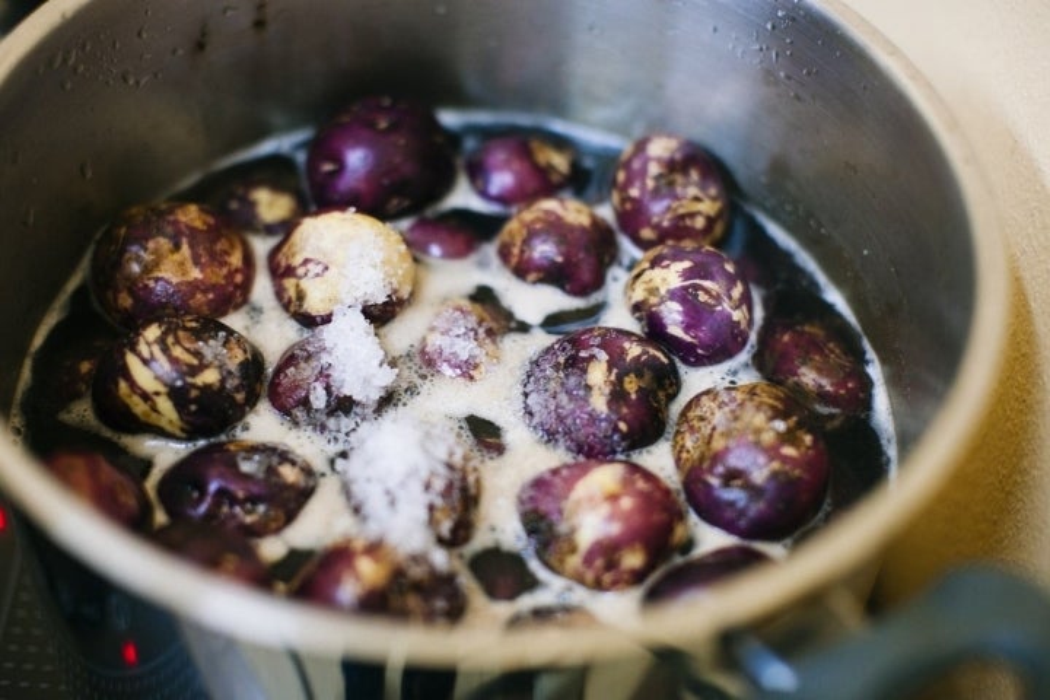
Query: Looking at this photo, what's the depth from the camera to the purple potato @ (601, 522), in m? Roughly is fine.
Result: 0.42 m
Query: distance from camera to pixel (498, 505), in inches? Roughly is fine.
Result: 18 in
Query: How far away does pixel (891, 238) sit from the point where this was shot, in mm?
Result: 490 mm
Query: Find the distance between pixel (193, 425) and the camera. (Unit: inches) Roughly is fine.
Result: 18 in
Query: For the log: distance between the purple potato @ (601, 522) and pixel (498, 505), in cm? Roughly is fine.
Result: 4 cm
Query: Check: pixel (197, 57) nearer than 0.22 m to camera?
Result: No
